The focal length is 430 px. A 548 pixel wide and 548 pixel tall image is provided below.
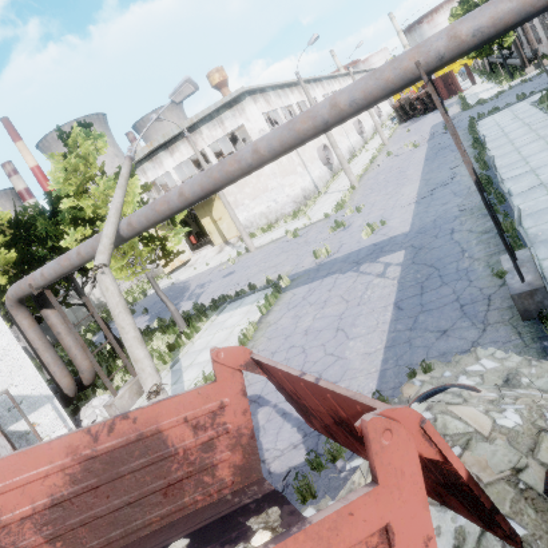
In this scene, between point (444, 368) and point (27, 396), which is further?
point (27, 396)

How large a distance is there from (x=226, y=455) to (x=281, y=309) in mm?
10013

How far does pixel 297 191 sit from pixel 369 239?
612 inches

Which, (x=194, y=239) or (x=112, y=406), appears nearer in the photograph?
(x=112, y=406)

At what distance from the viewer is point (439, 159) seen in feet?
79.6

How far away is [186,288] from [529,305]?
2323 cm

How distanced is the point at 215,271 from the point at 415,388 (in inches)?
847

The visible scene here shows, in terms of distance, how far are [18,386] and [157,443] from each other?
1022 cm

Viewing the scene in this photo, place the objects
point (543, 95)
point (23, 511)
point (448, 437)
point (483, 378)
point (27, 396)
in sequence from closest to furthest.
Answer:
point (23, 511), point (448, 437), point (483, 378), point (27, 396), point (543, 95)

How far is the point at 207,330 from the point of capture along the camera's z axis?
17.8m

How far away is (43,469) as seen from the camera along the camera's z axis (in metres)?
4.72

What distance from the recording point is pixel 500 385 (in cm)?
710

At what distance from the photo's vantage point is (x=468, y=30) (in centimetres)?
644

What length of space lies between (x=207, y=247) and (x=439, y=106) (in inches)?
1287

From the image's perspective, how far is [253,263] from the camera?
24767 millimetres

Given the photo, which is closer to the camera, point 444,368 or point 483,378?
point 483,378

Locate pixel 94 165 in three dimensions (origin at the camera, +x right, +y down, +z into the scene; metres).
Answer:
(-7.05, -4.33, 16.16)

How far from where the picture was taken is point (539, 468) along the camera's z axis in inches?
192

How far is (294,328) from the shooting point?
44.2 feet

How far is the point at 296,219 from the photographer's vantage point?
30.2 m

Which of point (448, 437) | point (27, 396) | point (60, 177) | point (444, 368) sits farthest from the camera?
point (60, 177)

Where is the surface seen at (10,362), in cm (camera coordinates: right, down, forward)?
(-799, 259, 1316)

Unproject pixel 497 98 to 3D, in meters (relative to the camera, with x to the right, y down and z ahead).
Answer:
(17.88, -14.20, 33.13)
